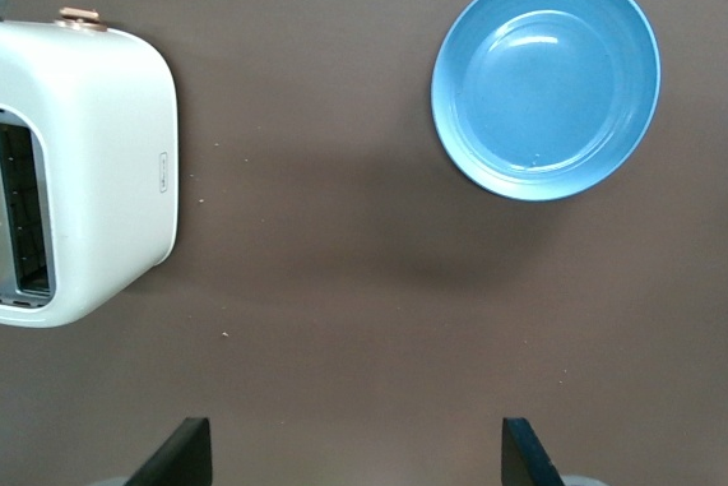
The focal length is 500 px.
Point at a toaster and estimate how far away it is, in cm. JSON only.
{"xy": [77, 114], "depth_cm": 33.4}
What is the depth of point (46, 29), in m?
0.346
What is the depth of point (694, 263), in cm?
51.1
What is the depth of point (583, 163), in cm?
46.5
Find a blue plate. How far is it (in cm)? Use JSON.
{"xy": [545, 89], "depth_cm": 45.3}
